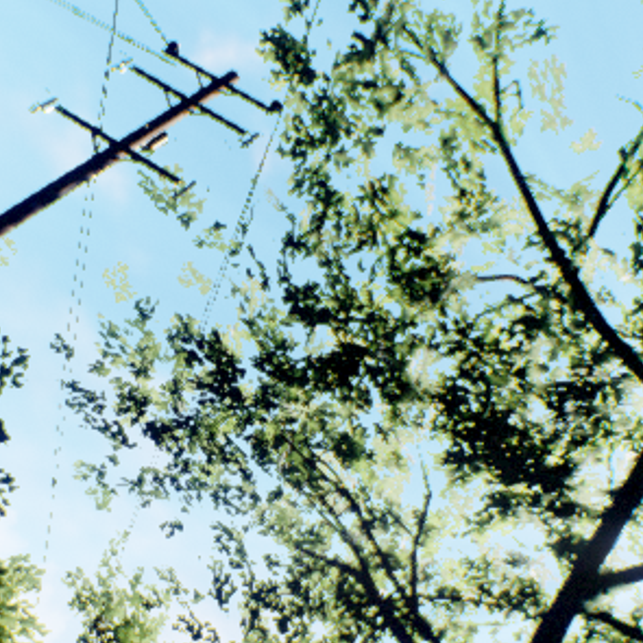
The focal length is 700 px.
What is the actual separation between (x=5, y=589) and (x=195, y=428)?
17.7ft

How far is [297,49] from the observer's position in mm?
11442

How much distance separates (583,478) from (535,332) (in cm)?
224

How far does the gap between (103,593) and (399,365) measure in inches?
1322

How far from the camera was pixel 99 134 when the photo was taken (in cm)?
930

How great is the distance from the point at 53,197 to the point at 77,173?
1.76 feet

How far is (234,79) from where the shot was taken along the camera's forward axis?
11.5 meters

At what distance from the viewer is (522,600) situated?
11.4m

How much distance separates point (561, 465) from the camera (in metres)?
10.2

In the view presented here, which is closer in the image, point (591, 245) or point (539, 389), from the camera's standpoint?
point (591, 245)

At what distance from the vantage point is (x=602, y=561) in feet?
30.5

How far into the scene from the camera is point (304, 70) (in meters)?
10.9

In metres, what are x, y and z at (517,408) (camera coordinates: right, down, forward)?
(2.78, 1.37, 10.96)

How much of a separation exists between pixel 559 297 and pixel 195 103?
5.66 meters

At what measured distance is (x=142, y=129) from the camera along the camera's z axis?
9744mm

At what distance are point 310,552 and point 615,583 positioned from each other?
7.07 meters

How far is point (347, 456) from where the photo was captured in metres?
10.8

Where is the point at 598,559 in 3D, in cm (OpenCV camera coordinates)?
(340, 306, 927)

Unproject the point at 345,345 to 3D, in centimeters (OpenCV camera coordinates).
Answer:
(27, 41, 1041)
